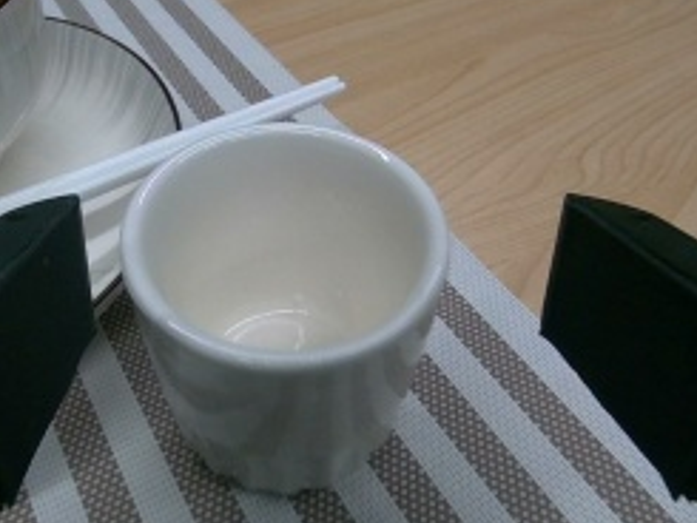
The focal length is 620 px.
* **the small white cup @ 283,299–the striped placemat @ 519,481 distance (mm):** 78
* **the striped placemat @ 519,481 distance from lens (mm):** 164
* **the point at 504,476 z distance from camera (mm):** 164
* **3D dist the point at 428,126 to the point at 550,12 (mm):** 117
* **the small white cup @ 283,299 camera distance (mm):** 176
* **the point at 189,518 distance from viewpoint (mm):** 149
* **the point at 587,459 range from camera (mm):** 169
